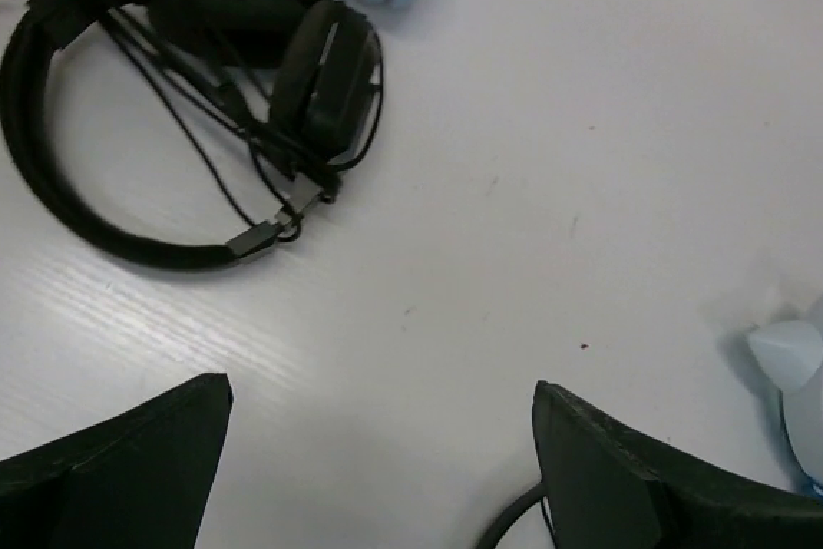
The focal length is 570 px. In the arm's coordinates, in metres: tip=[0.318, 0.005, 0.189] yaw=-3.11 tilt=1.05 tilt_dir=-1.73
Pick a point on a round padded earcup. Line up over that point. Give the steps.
Round padded earcup: at (258, 13)
Where the gripper would land: (290, 398)
Gap right in the image ~ -0.030 m
Gap up in the image ~ 0.180 m
Image right, in the arm's axes = (cos(yaw), sin(yaw)) = (cos(-3.11), sin(-3.11)) = (-1.000, -0.032)
Image up, in the arm's axes = (-sin(yaw), cos(yaw)) = (0.032, -1.000)
Move = gap right * image right + gap up * image up = -0.030 * (-1.000, -0.032) + 0.180 * (0.032, -1.000) = (0.036, -0.179) m
Goal = tip + move = (0.318, 0.005) + (0.036, -0.179) = (0.354, -0.174) m
Length of the move = sqrt(0.036**2 + (-0.179)**2) = 0.183 m
Lined up already (within 0.02 m)? 0.183 >= 0.02, so no
